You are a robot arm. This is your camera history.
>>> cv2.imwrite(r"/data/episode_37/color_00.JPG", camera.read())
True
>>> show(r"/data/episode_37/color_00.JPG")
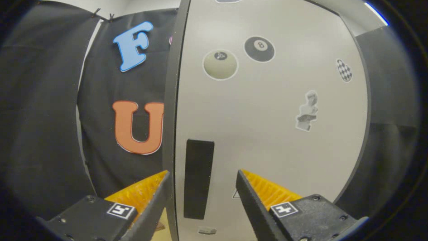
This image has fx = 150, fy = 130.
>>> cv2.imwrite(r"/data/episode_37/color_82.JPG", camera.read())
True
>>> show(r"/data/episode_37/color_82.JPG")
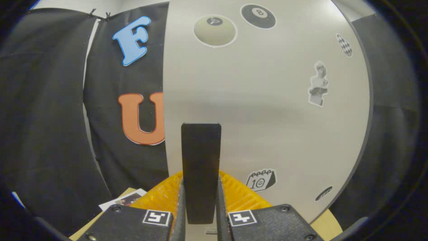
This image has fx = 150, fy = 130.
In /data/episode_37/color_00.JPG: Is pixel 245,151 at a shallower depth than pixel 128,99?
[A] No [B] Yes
[B] Yes
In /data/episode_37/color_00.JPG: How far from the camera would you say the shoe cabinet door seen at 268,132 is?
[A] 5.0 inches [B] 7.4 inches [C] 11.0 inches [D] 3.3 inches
[B] 7.4 inches
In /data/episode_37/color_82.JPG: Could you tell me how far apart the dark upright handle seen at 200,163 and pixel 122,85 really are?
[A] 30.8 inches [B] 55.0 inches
[A] 30.8 inches
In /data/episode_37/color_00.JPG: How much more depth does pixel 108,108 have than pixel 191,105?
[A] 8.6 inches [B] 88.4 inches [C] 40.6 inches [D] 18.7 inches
[D] 18.7 inches
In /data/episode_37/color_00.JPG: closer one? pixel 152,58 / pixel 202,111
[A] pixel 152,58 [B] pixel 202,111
[B] pixel 202,111
